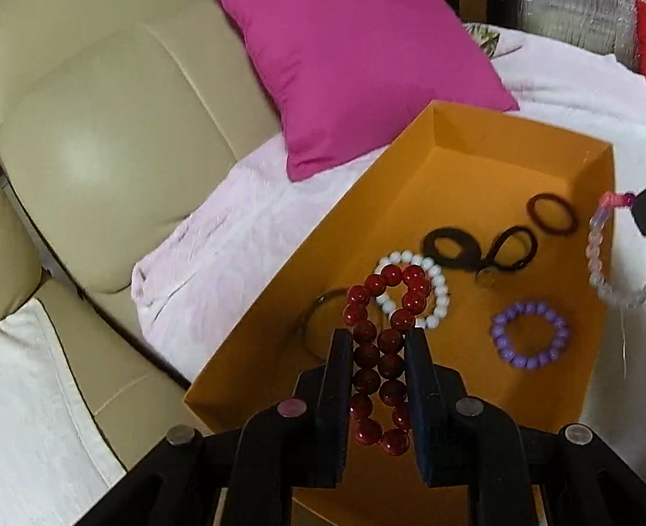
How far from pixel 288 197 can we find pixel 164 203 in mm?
139

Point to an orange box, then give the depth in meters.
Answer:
(491,173), 0.335 meters

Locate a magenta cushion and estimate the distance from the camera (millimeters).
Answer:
[357,49], 362 millimeters

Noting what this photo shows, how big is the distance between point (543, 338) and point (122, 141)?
435 millimetres

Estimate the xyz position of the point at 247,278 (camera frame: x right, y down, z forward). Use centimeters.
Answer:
(-6.8, 1.5, 32.2)

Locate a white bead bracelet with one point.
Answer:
(439, 309)

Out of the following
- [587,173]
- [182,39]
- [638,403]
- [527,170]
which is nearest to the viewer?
[638,403]

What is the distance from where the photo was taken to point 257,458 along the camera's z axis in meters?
0.063

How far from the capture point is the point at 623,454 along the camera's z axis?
15.0cm

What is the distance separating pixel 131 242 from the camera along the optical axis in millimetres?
358

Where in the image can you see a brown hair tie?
(551, 214)

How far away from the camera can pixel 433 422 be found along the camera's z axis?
0.073 meters

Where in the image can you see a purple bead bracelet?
[531, 335]

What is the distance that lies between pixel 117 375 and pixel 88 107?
0.926ft

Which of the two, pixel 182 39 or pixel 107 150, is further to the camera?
pixel 182 39

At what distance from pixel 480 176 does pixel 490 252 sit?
0.110 metres

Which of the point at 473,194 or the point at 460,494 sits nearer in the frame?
the point at 460,494

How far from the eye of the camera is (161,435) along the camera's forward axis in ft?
0.739

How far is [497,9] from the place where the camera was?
2.514ft

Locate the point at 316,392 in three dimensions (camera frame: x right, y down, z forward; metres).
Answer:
(-0.002, 0.034, 0.090)

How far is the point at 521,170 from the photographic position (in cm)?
32.8

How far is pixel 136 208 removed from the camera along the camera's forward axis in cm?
35.3

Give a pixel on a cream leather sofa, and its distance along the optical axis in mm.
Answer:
(98,108), 321 mm
